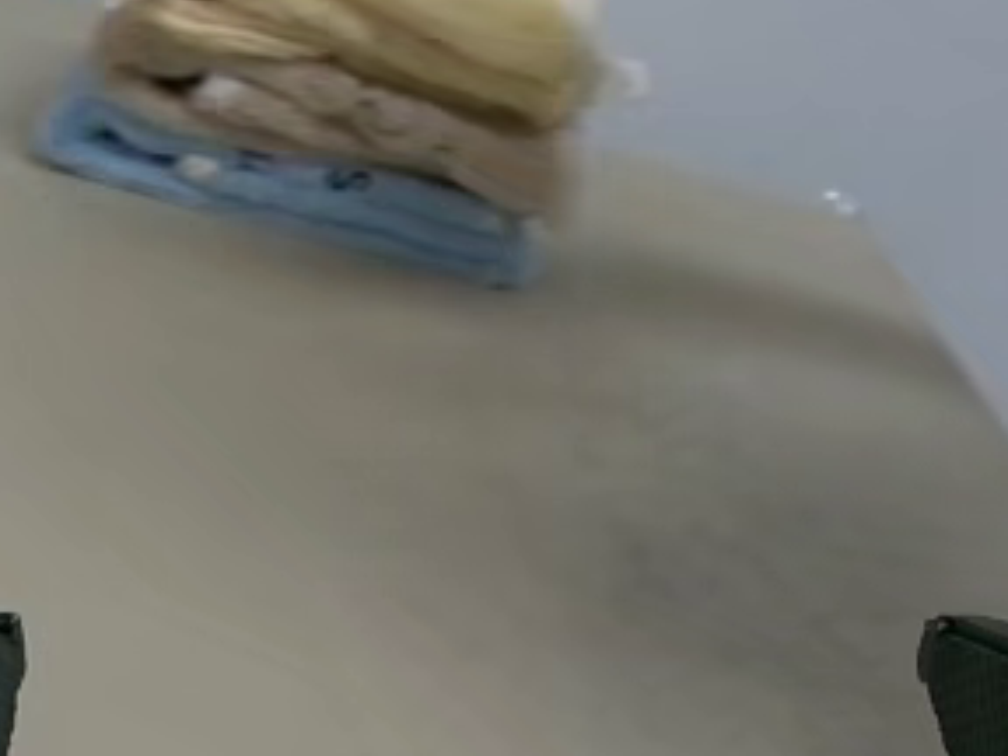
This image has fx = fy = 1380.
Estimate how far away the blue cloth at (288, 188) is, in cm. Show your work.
Real size ≈ 16.0 cm
Edges: (48, 115), (537, 264)
Size in pixels = sqrt((537 - 48)^2 + (264 - 115)^2) = 511 px
Depth = focal length * real size / size in pixels = 1380 * 16.0 / 511 = 43.2 cm
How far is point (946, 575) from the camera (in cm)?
33.9
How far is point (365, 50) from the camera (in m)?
0.399
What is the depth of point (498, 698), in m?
0.241
